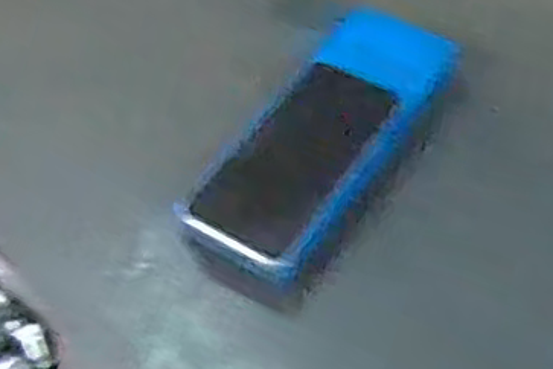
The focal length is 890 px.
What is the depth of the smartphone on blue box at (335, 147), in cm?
61.2
